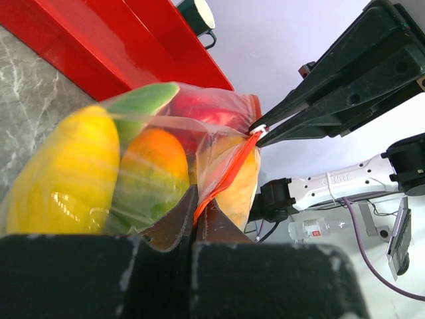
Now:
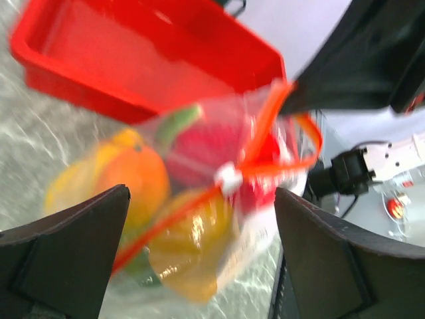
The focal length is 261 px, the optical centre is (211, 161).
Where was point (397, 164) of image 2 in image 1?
[313, 194]
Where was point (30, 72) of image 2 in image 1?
out of view
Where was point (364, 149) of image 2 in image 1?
[289, 179]
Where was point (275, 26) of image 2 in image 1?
[234, 71]
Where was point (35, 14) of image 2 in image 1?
out of view
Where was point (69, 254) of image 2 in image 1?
on the gripper
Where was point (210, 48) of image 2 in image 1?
[178, 66]
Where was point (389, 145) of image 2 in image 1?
[308, 178]
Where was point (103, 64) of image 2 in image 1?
[81, 32]
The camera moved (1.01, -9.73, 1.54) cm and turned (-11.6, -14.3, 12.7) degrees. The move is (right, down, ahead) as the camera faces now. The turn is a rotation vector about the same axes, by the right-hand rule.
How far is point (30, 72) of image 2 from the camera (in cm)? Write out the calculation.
Match in image 1: out of view, so can't triangulate
Depth ≈ 27.6 cm
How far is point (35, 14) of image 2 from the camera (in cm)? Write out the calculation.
Match in image 1: out of view, so can't triangulate
Depth ≈ 26.3 cm
